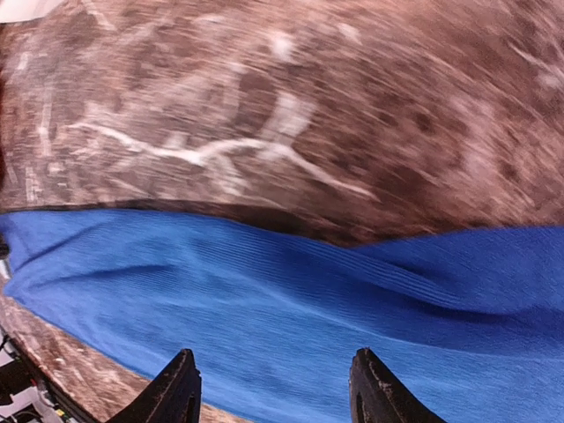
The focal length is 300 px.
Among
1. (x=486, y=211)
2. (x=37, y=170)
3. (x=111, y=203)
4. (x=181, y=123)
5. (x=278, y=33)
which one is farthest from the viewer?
(x=37, y=170)

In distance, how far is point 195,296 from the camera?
0.534 ft

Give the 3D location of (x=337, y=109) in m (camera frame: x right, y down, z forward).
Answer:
(0.026, -0.042, 0.117)

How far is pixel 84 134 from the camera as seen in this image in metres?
0.189

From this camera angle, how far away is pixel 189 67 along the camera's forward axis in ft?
0.465

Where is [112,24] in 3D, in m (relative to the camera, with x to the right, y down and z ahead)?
(-0.113, -0.131, 0.162)

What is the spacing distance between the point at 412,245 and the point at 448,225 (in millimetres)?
17

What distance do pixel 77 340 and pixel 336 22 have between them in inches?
14.03

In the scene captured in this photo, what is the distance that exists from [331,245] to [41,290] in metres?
0.327

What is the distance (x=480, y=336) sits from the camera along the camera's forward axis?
0.103m

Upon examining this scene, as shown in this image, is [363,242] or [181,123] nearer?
[363,242]

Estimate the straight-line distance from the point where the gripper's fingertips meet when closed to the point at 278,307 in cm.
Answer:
4.8

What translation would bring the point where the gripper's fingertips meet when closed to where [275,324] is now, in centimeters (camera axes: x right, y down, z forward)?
(0.0, 0.5, 5.1)

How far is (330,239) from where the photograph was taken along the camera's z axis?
0.128m

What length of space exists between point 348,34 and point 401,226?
0.271 feet

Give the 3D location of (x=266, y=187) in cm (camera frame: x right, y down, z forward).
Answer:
(-0.3, -1.1, 13.6)

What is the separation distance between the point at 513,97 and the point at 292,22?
9.9 cm

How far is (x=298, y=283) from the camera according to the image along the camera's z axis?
5.20 inches

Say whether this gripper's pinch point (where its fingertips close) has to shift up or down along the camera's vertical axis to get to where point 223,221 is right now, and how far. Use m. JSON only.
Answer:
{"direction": "up", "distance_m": 0.047}

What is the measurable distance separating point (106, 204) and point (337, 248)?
15.8 centimetres

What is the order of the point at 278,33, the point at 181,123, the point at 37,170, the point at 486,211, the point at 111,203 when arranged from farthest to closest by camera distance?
the point at 37,170
the point at 111,203
the point at 181,123
the point at 278,33
the point at 486,211

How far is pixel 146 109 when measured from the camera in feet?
0.519

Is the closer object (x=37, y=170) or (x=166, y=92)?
(x=166, y=92)

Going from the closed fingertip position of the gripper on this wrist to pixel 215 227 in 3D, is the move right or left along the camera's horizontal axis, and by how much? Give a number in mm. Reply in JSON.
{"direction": "left", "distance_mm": 29}

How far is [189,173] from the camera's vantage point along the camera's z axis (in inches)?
6.00

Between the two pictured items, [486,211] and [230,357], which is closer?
[486,211]

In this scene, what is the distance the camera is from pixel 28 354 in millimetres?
396
